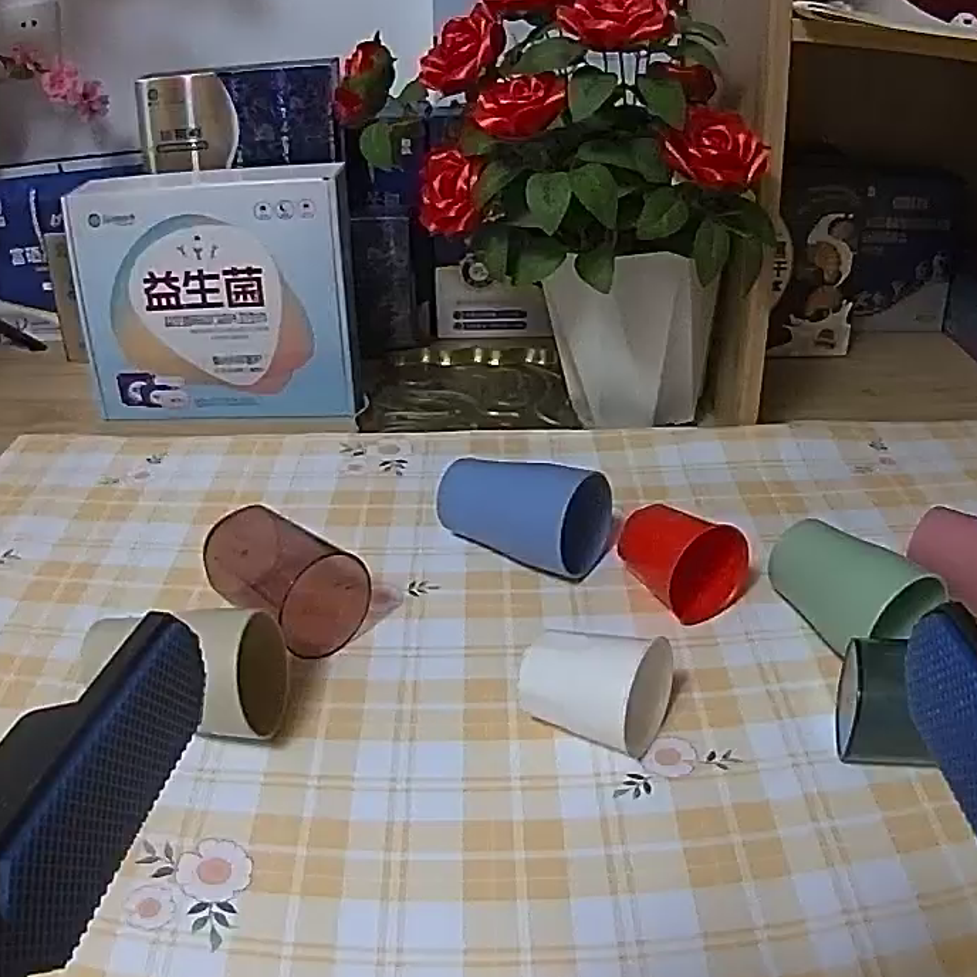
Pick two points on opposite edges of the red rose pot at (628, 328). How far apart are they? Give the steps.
True size ~ 13.3 cm
Edges: (557, 346), (709, 336)
Apparent size = sqrt((709 - 557)**2 + (346 - 336)**2) = 152 px
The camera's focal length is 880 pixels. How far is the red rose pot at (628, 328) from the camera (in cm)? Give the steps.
Depth = focal length * true size / apparent size = 880 * 13.3 / 152 = 77.0 cm
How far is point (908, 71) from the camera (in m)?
0.97
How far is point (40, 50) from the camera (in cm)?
91.9
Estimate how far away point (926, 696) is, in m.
0.11
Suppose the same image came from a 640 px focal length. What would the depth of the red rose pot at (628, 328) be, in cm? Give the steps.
Depth = focal length * true size / apparent size = 640 * 13.3 / 152 = 56.0 cm
